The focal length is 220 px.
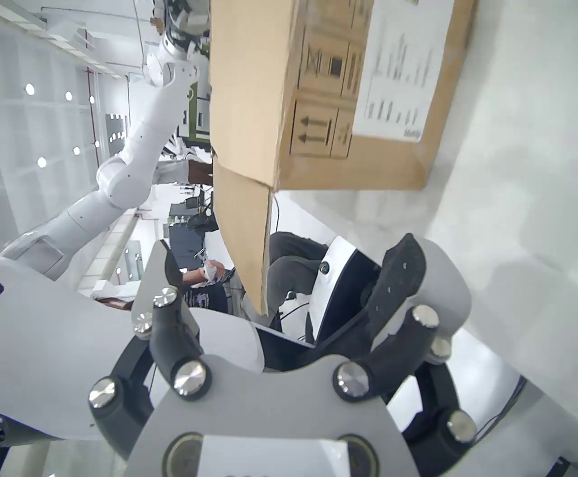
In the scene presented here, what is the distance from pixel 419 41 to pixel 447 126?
0.078 metres

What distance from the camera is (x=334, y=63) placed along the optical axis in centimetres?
12.6

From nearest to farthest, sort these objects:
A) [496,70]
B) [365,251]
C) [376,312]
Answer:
[376,312]
[496,70]
[365,251]

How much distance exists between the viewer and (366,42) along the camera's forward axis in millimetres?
127

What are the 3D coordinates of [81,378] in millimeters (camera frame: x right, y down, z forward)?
(-294, 212, 282)

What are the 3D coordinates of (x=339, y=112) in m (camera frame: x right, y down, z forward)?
(0.037, -0.080, 0.141)

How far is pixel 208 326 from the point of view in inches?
17.15

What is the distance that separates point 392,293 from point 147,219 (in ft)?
21.777

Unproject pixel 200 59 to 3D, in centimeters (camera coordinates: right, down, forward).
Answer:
(-17.8, -36.4, 43.2)

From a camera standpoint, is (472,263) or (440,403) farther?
(472,263)

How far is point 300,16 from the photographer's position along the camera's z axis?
0.108m

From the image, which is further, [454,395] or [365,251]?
[365,251]

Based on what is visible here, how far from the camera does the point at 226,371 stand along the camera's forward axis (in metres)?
0.058

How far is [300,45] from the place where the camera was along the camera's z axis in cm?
11.6

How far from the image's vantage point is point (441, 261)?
0.076 m

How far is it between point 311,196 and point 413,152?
224mm

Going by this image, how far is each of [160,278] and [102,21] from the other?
22.417 feet

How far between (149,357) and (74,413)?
1.225 feet

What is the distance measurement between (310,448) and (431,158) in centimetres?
22.8

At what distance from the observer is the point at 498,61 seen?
0.140m

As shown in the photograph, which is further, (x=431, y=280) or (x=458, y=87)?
(x=458, y=87)

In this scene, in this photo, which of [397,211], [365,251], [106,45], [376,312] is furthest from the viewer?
[106,45]

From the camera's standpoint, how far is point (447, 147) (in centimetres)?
18.4
